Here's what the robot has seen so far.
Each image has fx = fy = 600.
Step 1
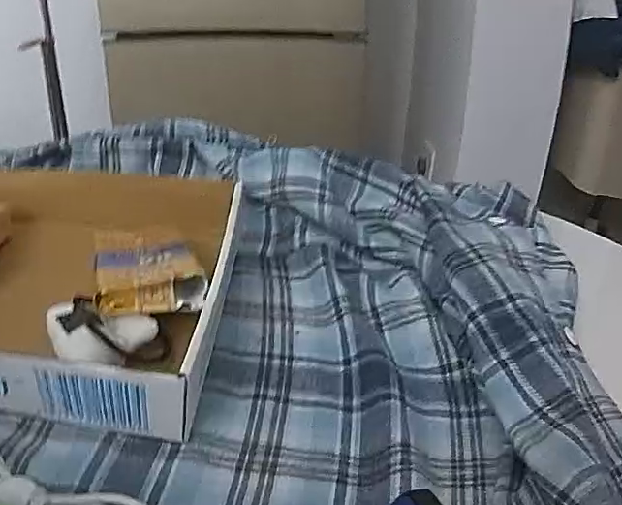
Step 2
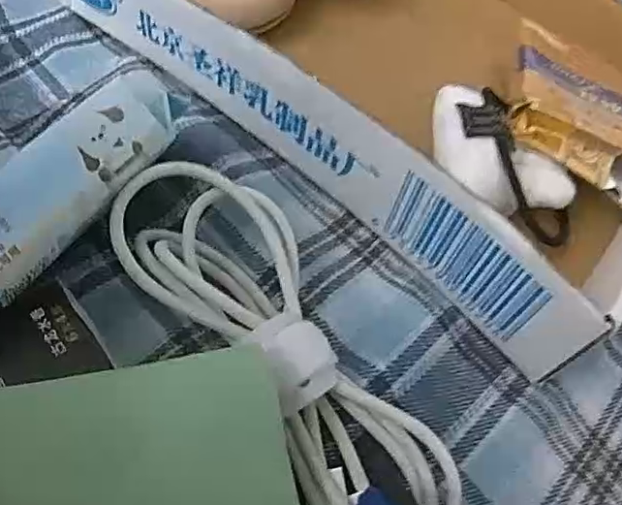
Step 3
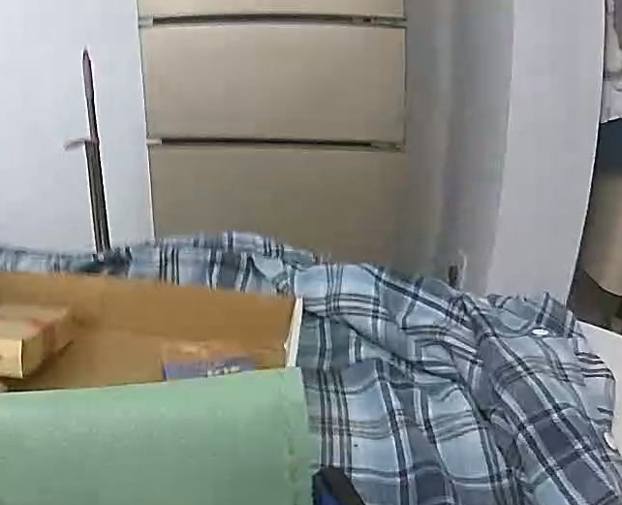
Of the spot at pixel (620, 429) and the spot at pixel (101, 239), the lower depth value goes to the spot at pixel (620, 429).
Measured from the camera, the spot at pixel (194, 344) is 16.0 inches away.
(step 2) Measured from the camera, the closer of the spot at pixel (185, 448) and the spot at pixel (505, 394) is the spot at pixel (185, 448).
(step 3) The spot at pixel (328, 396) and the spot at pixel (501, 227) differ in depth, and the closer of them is the spot at pixel (328, 396).
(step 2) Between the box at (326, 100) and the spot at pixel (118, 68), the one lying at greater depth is the spot at pixel (118, 68).
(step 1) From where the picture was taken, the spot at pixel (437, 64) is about 58.6 inches away.
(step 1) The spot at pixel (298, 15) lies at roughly 43.7 inches from the camera.
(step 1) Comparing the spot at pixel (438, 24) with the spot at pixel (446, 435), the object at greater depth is the spot at pixel (438, 24).
